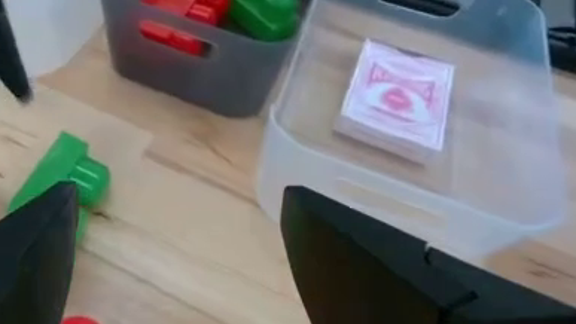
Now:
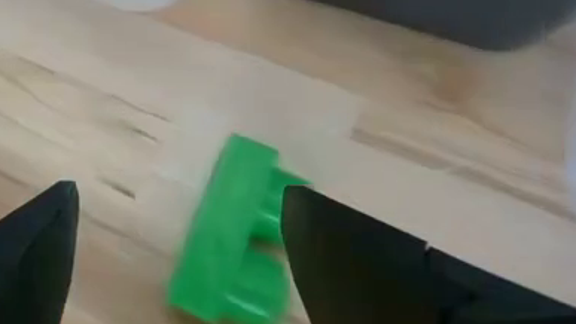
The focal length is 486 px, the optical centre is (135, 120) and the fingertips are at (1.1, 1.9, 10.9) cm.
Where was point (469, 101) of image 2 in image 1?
[212, 142]
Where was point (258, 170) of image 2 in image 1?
[71, 154]
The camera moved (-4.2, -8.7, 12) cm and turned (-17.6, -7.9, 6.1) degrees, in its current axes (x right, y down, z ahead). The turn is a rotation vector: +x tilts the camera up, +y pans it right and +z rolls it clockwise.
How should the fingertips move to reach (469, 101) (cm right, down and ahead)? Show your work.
Same point in image 1: (212, 142)
Lens distortion: small
Corrected for the turn = (212, 142) rotated by (17.6, 7.9, -6.1) degrees = (281, -25)
Disparity in x = 281 − 469 = -188 px
Pixels from centre = 281 − 135 = 146 px
Depth = (focal length × move right − pixels from centre × move ahead) / disparity = (486 × (-4.2) − 146 × 12) / (-188) = (-2041.2 − 1752) / (-188) = -3793.2 / (-188) = 20.2 cm
Right of the camera = (x − centre x) × depth / focal length = (469 − 135) × 20.2 / 486 = 13.9 cm
Down from the camera = (y − centre y) × depth / focal length = (101 − 120) × 20.2 / 486 = -0.8 cm
Offset = (right, down, depth) − fingertips = (13.9, -0.8, 20.2) − (1.1, 1.9, 10.9) = (12.8, -2.7, 9.3) cm
If I closed now, would that point be between the fingertips? no
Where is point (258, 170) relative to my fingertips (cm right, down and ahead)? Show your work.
Same point in image 1: (71, 154)
Lens distortion: small
Corrected for the turn = (71, 154) rotated by (17.6, 7.9, -6.1) degrees = (134, 6)
Disparity in y = 6 − 170 = -164 px
Pixels from centre = 6 − 120 = -114 px
Depth = (focal length × move down − pixels from centre × move ahead) / disparity = (486 × (-8.7) − (-114) × 12) / (-164) = (-4228.2 − (-1368)) / (-164) = -2860.2 / (-164) = 17.4 cm
Right of the camera = (x − centre x) × depth / focal length = (258 − 135) × 17.4 / 486 = 4.4 cm
Down from the camera = (y − centre y) × depth / focal length = (170 − 120) × 17.4 / 486 = 1.8 cm
Offset = (right, down, depth) − fingertips = (4.4, 1.8, 17.4) − (1.1, 1.9, 10.9) = (3.3, -0.1, 6.5) cm
If I closed now, would that point be between the fingertips? no
